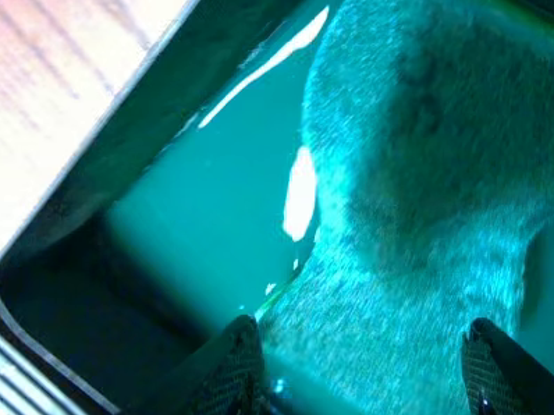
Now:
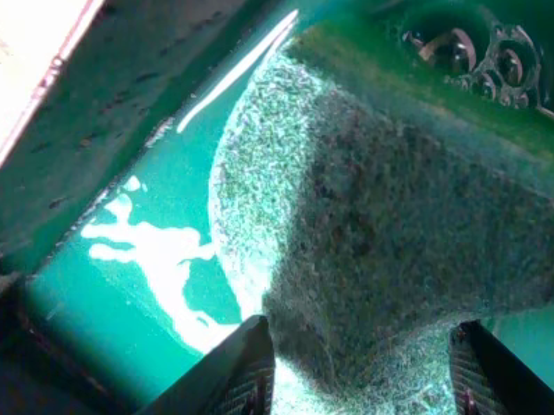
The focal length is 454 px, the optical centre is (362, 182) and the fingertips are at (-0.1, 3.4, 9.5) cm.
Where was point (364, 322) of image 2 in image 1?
[428, 197]
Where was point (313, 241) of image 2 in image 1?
[392, 124]
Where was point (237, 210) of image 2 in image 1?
[329, 105]
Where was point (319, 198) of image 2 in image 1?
[400, 85]
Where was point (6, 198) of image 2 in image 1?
[136, 104]
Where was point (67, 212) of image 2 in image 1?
[167, 128]
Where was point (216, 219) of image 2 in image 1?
[309, 117]
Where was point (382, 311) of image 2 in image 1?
[443, 186]
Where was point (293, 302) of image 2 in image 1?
[368, 186]
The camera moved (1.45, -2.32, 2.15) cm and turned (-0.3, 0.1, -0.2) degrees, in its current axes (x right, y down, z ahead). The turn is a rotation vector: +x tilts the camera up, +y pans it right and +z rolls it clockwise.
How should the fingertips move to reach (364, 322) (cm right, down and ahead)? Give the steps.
In image 1: (428, 197)
Lens distortion: small
Corrected for the turn = (428, 197) rotated by (0.3, -0.1, 0.2) degrees = (427, 195)
Parallax in y = 195 - 322 = -127 px
Pixels from centre = 195 - 182 = 13 px
Depth = (focal length × move down - pixels from centre × move ahead) / parallax = (454 × (-2.32) - 13 × 2.15) / (-127) = (-1053.28 - 27.95) / (-127) = -1081.23 / (-127) = 8.5 cm
Right of the camera = (x - centre x) × depth / focal length = (364 - 362) × 8.5 / 454 = 0.0 cm
Down from the camera = (y - centre y) × depth / focal length = (322 - 182) × 8.5 / 454 = 2.6 cm
From the fingertips = (right, down, depth) - fingertips = (0.0, 2.6, 8.5) - (-0.1, 3.4, 9.5) = (0.1, -0.8, -1.0) cm
Would closing now pinch that exact spot? maybe
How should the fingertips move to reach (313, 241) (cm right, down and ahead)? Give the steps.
In image 1: (392, 124)
Lens distortion: small
Corrected for the turn = (392, 124) rotated by (0.3, -0.1, 0.2) degrees = (391, 122)
Parallax in y = 122 - 241 = -119 px
Pixels from centre = 122 - 182 = -60 px
Depth = (focal length × move down - pixels from centre × move ahead) / parallax = (454 × (-2.32) - (-60) × 2.15) / (-119) = (-1053.28 - (-129)) / (-119) = -924.28 / (-119) = 7.8 cm
Right of the camera = (x - centre x) × depth / focal length = (313 - 362) × 7.8 / 454 = -0.8 cm
Down from the camera = (y - centre y) × depth / focal length = (241 - 182) × 7.8 / 454 = 1.0 cm
From the fingertips = (right, down, depth) - fingertips = (-0.8, 1.0, 7.8) - (-0.1, 3.4, 9.5) = (-0.7, -2.4, -1.7) cm
Would closing now pinch that exact spot? no
